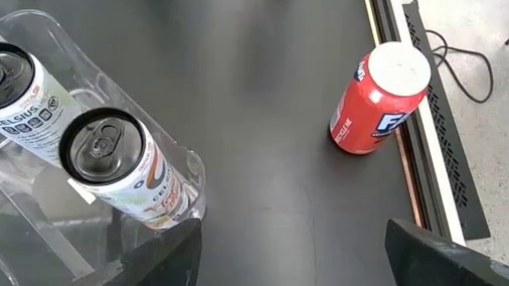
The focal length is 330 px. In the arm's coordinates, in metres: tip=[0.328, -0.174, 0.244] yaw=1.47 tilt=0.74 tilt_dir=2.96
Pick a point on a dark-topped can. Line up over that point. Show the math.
Dark-topped can: at (6, 90)
Where the gripper would land: (253, 281)
Gap right in the picture ≈ -0.176 m
Gap up in the picture ≈ 0.109 m
Picture right, in the arm's axes = (cos(yaw), sin(yaw)) = (cos(1.47), sin(1.47)) = (0.101, 0.995)
Picture up, in the arm's axes = (-sin(yaw), cos(yaw)) = (-0.995, 0.101)
Move = gap right · picture right + gap up · picture up = -0.176 · (0.101, 0.995) + 0.109 · (-0.995, 0.101) = (-0.126, -0.164) m
Goal = tip + move = (0.328, -0.174) + (-0.126, -0.164) = (0.202, -0.338) m
Distance to move = √((-0.126)² + (-0.164)²) = 0.207 m
Lined up already (within 0.02 m)? 0.207 ≥ 0.02, so no
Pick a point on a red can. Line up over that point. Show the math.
Red can: at (385, 91)
Where the gripper would land: (253, 281)
Gap right in the picture ≈ 0.102 m
Gap up in the picture ≈ 0.144 m
Picture right, in the arm's axes = (cos(yaw), sin(yaw)) = (cos(1.47), sin(1.47)) = (0.101, 0.995)
Picture up, in the arm's axes = (-sin(yaw), cos(yaw)) = (-0.995, 0.101)
Move = gap right · picture right + gap up · picture up = 0.102 · (0.101, 0.995) + 0.144 · (-0.995, 0.101) = (-0.133, 0.116) m
Goal = tip + move = (0.328, -0.174) + (-0.133, 0.116) = (0.195, -0.058) m
Distance to move = √((-0.133)² + 0.116²) = 0.176 m
Lined up already (within 0.02 m)? 0.176 ≥ 0.02, so no
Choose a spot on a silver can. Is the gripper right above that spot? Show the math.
Silver can: at (113, 160)
Where the gripper would land: (253, 281)
Gap right in the picture ≈ -0.097 m
Gap up in the picture ≈ 0.059 m
Picture right, in the arm's axes = (cos(yaw), sin(yaw)) = (cos(1.47), sin(1.47)) = (0.101, 0.995)
Picture up, in the arm's axes = (-sin(yaw), cos(yaw)) = (-0.995, 0.101)
Move = gap right · picture right + gap up · picture up = -0.097 · (0.101, 0.995) + 0.059 · (-0.995, 0.101) = (-0.069, -0.091) m
Goal = tip + move = (0.328, -0.174) + (-0.069, -0.091) = (0.259, -0.265) m
Distance to move = √((-0.069)² + (-0.091)²) = 0.114 m
Lined up (within 0.02 m)? 0.114 ≥ 0.02, so no
